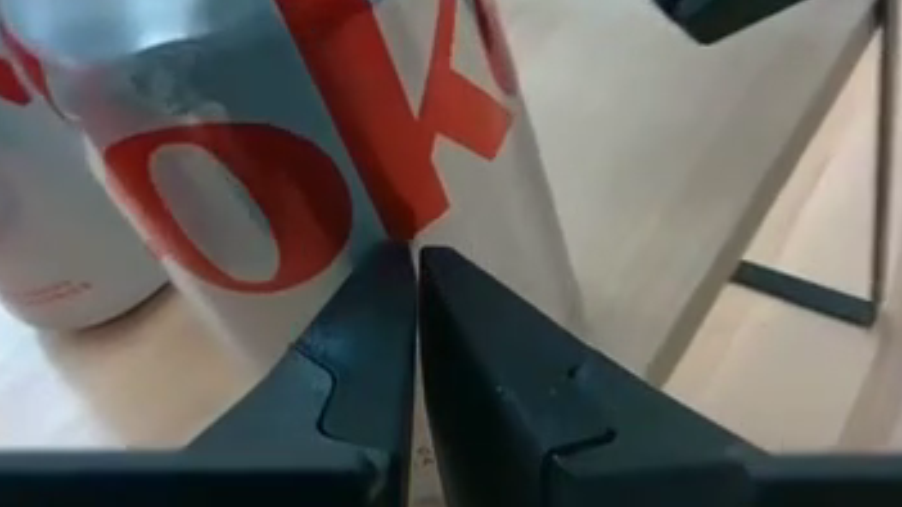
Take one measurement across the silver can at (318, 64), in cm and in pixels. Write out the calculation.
Actual size ≈ 5.6 cm
Endpoints: (95, 146), (491, 2)
Size in pixels = √((491 - 95)² + (146 - 2)²) = 421 px
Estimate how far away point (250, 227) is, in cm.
10.9
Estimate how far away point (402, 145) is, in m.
0.11
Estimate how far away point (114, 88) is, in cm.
10.0
